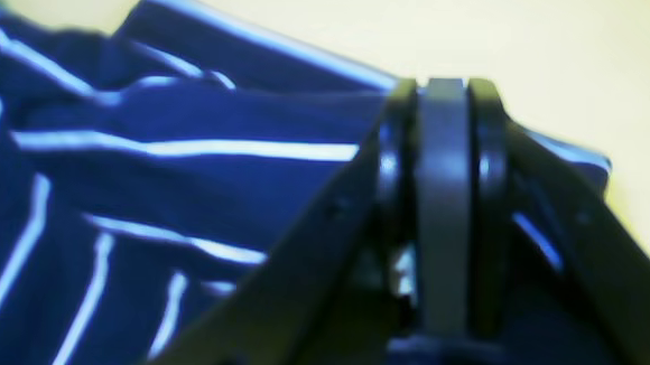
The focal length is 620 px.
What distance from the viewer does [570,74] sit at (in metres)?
0.25

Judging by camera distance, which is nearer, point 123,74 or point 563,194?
point 563,194

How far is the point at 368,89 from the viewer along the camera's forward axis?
0.25 meters

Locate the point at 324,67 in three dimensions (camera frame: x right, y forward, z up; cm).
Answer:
(0.1, 25.6, 4.7)

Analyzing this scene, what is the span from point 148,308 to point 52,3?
0.468 ft

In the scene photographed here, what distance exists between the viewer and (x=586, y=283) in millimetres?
67

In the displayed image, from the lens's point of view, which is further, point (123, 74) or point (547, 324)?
point (123, 74)

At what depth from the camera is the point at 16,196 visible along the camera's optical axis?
25.2 cm

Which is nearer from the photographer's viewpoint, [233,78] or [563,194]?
[563,194]

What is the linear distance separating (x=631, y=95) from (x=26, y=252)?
241mm

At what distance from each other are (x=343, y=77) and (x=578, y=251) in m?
0.19

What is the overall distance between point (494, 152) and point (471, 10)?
7.63 inches

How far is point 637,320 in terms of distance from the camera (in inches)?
2.40

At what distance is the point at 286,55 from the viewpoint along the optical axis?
0.26 meters

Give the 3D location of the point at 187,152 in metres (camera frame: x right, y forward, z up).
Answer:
(-0.044, 0.221, 0.011)

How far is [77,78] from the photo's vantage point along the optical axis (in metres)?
0.26

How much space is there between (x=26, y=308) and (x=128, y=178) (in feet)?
0.18

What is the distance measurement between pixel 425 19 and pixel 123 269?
154mm

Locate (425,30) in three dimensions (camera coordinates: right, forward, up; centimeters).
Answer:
(4.4, 26.3, 6.7)

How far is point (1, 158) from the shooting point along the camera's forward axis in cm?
25.5

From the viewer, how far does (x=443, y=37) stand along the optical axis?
0.855ft
